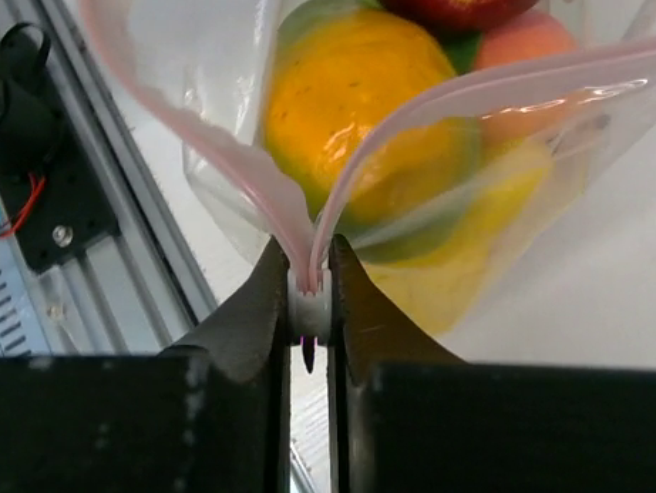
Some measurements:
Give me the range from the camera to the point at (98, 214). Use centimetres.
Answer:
About 39 centimetres from the camera.
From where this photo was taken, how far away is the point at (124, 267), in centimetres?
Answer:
Somewhere near 39 centimetres.
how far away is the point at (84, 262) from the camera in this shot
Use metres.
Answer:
About 0.39 metres from the camera.
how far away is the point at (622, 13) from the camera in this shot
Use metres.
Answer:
It's 0.37 metres away.
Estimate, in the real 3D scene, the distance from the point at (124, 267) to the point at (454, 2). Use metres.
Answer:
About 0.28 metres, straight-line.
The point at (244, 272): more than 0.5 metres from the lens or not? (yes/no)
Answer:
No.
